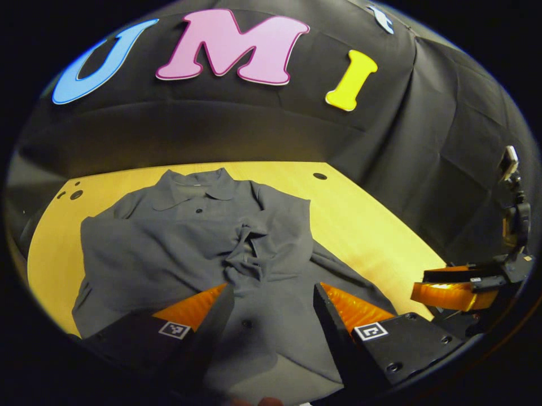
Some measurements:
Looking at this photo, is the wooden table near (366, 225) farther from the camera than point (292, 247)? Yes
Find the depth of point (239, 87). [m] 0.393 meters
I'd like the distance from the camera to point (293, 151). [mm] 661 millimeters
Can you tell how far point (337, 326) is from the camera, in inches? 2.8 inches
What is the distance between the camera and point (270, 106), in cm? 47.4 centimeters
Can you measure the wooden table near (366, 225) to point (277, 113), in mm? 471 millimeters
